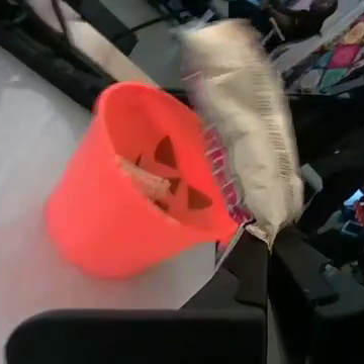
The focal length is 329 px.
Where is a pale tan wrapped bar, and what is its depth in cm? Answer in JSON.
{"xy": [244, 132], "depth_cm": 10.1}
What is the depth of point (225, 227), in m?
0.287
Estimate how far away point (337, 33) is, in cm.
376.6
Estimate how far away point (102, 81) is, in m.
0.392
